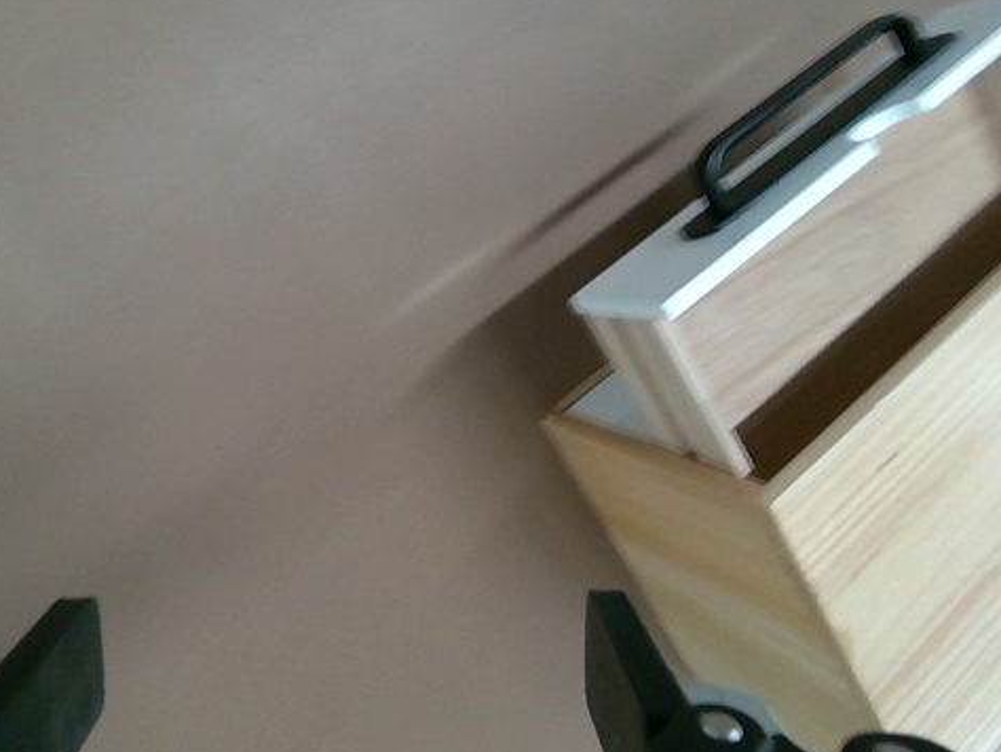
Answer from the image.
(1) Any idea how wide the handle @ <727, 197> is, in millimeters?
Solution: 34 millimeters
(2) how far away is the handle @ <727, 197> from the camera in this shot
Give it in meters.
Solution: 0.400 meters
